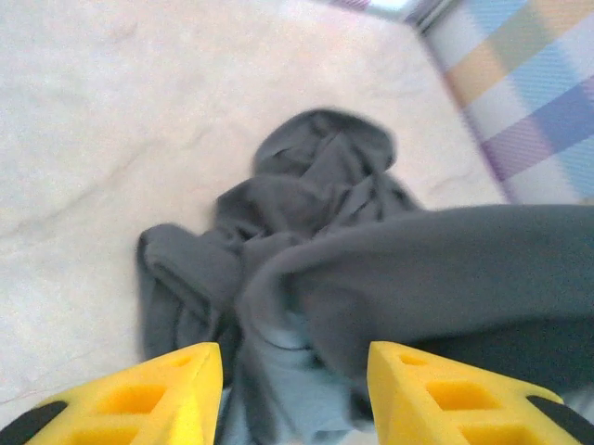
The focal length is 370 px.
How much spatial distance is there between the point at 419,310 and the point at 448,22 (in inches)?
31.84

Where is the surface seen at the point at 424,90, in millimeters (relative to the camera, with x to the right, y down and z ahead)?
(240, -242, 655)

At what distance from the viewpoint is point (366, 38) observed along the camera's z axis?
0.625 meters

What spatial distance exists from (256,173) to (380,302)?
0.261 meters

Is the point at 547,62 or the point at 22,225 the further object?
the point at 547,62

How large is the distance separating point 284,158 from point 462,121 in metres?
0.450

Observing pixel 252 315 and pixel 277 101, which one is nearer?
pixel 252 315

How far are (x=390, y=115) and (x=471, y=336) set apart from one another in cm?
48.6

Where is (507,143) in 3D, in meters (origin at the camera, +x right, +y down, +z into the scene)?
(0.417, -0.156, 0.699)

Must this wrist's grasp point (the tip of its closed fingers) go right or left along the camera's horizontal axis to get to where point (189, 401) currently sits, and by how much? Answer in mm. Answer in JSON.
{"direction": "left", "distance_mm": 19}

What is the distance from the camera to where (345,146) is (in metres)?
0.428

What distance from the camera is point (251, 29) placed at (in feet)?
1.589

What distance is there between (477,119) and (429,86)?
0.486 feet

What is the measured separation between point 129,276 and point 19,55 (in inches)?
8.67

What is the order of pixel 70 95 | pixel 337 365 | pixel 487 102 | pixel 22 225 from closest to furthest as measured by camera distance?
pixel 337 365 < pixel 22 225 < pixel 70 95 < pixel 487 102

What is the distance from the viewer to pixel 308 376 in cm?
19.2

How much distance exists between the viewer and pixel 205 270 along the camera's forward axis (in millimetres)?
270

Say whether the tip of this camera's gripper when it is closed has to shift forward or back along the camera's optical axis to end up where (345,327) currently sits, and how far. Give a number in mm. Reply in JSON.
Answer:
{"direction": "forward", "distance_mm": 64}

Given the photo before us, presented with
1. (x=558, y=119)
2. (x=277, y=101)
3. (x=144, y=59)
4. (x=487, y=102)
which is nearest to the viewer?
(x=144, y=59)

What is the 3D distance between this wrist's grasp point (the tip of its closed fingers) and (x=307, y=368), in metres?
0.104

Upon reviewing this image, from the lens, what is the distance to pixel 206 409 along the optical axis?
0.257 feet

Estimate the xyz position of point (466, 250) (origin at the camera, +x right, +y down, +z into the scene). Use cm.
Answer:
(6.7, 1.0, 13.9)

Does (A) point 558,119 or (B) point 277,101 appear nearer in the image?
(B) point 277,101

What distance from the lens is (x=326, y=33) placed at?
0.568m

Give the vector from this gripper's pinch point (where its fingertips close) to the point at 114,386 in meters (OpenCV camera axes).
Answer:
(-0.035, -0.004, -0.024)

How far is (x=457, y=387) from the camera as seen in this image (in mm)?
71

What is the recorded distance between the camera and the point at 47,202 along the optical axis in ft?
0.922
